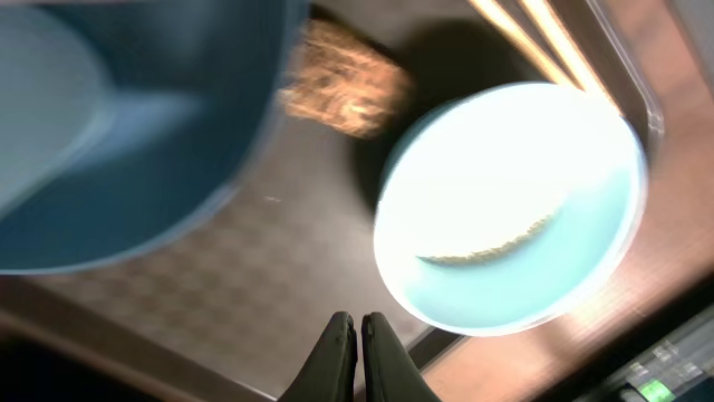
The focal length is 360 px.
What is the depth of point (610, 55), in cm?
17.2
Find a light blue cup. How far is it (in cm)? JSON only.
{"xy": [484, 299], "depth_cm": 19.3}
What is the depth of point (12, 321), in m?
0.191
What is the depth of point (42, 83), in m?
0.150
